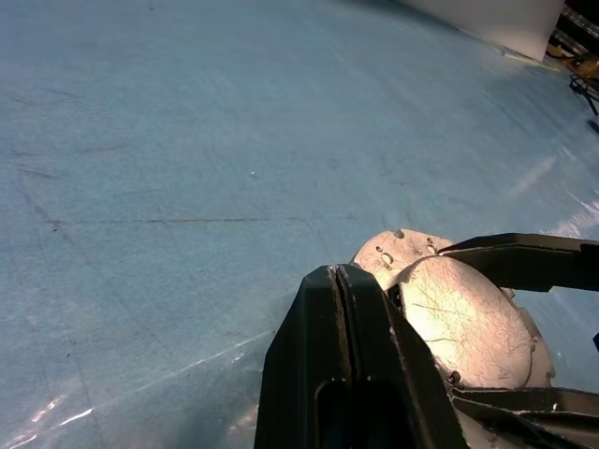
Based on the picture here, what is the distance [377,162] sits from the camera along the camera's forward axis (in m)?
0.27

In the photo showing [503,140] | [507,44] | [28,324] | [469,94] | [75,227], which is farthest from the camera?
[507,44]

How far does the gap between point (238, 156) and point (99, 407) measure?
146 millimetres

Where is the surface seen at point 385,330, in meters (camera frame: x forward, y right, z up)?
(0.069, 0.016, -0.019)

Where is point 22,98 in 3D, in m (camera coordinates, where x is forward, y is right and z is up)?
(0.176, -0.138, 0.065)

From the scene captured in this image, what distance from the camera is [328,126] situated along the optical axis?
10.75 inches

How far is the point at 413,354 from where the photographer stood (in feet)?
0.22

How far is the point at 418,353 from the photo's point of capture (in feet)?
0.22

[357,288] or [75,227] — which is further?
[75,227]

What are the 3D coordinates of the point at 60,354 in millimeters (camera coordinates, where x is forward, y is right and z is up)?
(117, -79, -41)

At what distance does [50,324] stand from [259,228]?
0.10 m

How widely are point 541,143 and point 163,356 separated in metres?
0.54

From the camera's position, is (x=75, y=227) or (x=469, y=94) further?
(x=469, y=94)

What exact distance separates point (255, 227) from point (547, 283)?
0.444 feet

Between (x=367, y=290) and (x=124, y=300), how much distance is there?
0.329 feet

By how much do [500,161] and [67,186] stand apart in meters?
0.39

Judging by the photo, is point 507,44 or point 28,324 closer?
point 28,324

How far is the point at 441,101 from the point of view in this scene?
41.8 centimetres

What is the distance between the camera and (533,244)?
14.6 centimetres

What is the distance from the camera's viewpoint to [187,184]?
0.19 meters

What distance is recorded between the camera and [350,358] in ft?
0.22

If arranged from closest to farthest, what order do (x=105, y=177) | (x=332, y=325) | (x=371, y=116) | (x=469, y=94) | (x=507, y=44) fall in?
(x=332, y=325) → (x=105, y=177) → (x=371, y=116) → (x=469, y=94) → (x=507, y=44)

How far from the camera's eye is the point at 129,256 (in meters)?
0.15
